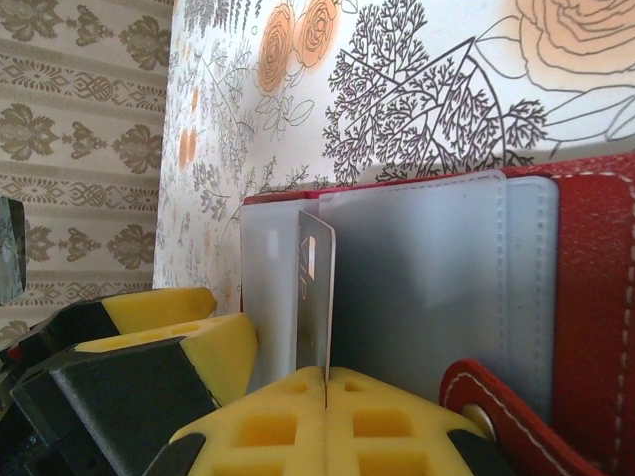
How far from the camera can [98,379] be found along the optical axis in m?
0.115

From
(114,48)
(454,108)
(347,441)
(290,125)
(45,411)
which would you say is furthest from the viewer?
(114,48)

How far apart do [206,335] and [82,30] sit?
20.79 inches

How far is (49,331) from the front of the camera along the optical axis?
0.183 metres

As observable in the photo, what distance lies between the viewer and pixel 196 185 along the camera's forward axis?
1.021 feet

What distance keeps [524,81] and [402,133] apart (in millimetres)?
34

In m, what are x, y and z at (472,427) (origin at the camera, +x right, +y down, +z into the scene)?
(0.026, 0.031, 0.064)

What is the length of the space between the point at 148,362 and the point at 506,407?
4.07 inches

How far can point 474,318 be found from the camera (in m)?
0.073

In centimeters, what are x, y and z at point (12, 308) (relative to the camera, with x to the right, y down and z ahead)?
(-40.3, 9.3, 51.4)

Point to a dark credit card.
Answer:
(315, 289)

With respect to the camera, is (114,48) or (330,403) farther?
(114,48)

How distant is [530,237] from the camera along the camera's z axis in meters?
0.065

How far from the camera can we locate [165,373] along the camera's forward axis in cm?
12.4

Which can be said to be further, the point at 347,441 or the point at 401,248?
the point at 401,248

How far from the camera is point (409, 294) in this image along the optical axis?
8.6 cm

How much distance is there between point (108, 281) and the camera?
1.856ft

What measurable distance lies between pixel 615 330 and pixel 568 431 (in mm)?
19
